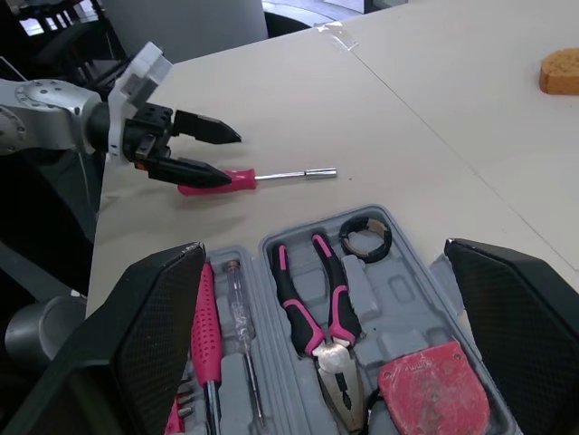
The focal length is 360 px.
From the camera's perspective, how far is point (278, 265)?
0.295 m

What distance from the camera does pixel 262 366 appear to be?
0.245 meters

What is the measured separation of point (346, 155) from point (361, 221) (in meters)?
0.123

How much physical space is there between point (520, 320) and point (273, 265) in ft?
0.781

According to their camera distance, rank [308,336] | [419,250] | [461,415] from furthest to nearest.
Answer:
[419,250] → [308,336] → [461,415]

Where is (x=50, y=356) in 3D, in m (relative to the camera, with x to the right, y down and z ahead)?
(-0.248, 0.140, 0.363)

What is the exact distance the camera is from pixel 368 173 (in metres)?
0.385

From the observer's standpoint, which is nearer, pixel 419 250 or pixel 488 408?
pixel 488 408

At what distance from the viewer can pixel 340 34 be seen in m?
0.647

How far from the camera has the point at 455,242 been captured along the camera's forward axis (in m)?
0.099

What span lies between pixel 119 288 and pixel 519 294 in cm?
7.9

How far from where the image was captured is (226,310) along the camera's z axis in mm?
284

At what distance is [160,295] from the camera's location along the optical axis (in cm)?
7.1

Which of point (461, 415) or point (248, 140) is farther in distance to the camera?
point (248, 140)

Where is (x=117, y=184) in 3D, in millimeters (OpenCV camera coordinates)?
(-215, -44, 437)

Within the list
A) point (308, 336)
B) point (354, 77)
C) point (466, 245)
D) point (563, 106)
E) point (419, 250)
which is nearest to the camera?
point (466, 245)

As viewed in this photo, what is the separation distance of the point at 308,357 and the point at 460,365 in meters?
0.096

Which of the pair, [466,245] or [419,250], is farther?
[419,250]

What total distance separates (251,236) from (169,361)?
0.887 ft

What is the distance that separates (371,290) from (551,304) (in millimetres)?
214

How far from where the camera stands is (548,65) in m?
0.435

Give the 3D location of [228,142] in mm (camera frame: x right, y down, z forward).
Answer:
(-75, -93, 426)

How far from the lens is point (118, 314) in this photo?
0.207 ft
